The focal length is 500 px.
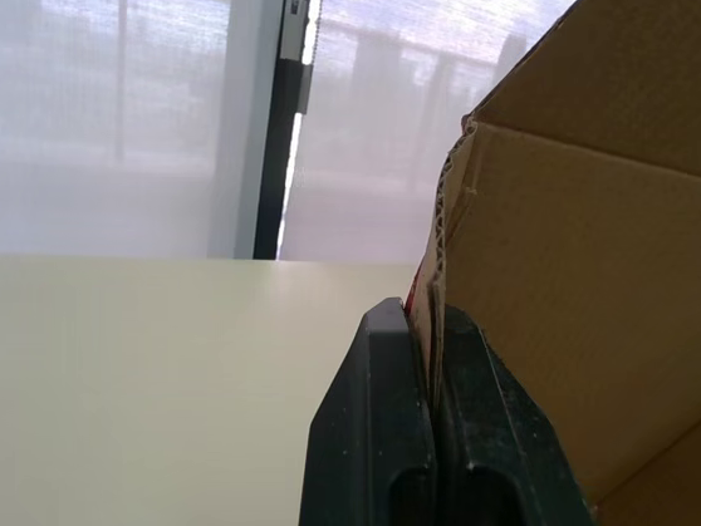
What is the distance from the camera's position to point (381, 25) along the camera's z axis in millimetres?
716

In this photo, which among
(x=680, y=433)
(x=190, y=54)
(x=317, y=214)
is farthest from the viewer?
(x=317, y=214)

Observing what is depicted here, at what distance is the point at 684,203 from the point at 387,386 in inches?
4.07

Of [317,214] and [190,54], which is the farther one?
[317,214]

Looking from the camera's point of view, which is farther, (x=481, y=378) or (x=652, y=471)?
(x=652, y=471)

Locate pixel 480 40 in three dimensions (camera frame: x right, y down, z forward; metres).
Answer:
(0.208, -0.355, 0.785)

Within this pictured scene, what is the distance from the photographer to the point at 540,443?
60 mm

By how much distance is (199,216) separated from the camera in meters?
0.719

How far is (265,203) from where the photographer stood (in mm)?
743

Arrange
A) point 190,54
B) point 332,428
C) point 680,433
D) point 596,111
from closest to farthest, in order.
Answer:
point 332,428 → point 596,111 → point 680,433 → point 190,54

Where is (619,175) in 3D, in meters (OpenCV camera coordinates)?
(0.061, -0.020, 0.111)

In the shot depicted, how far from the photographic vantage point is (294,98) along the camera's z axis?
2.300 feet

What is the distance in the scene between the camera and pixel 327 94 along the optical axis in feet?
2.374

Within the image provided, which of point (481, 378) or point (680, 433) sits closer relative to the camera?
point (481, 378)

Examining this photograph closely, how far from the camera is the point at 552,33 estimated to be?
3.12 inches

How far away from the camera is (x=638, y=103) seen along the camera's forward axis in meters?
0.097

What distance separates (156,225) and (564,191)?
26.59 inches

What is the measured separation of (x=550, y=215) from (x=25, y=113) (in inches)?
26.31

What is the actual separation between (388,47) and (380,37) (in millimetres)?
21

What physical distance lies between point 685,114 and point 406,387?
0.287 feet

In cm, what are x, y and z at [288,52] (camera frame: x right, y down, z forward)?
(-8.4, -28.4, 67.2)

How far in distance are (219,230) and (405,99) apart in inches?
13.80

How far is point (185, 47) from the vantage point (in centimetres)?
62.8
